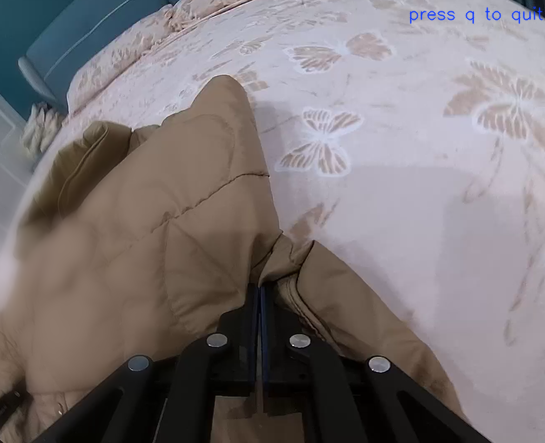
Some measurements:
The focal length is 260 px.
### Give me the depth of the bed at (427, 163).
about 4.9 inches

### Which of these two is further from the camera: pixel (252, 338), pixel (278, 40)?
pixel (278, 40)

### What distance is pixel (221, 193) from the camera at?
about 4.8 inches

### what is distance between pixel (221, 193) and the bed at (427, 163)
about 4.6 inches

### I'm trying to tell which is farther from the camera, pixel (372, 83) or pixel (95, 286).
pixel (372, 83)

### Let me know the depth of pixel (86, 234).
about 5.5 inches

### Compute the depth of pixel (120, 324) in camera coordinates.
about 4.2 inches

